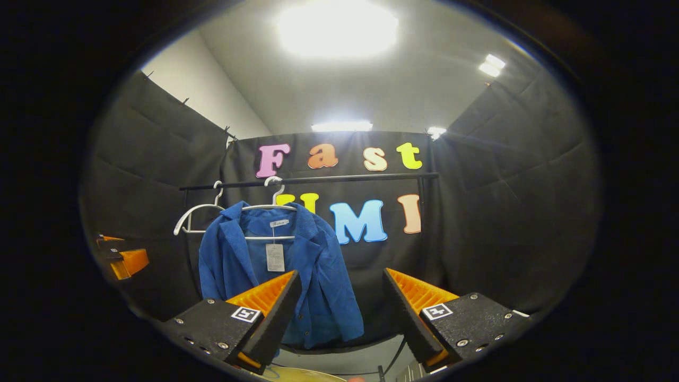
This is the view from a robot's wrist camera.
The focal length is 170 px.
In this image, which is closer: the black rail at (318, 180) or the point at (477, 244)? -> The black rail at (318, 180)
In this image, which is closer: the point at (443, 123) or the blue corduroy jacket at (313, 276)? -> The blue corduroy jacket at (313, 276)
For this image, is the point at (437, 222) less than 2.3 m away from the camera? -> Yes
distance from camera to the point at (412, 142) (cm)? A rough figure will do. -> 125 cm
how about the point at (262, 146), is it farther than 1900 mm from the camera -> No
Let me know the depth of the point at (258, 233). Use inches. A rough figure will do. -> 16 in
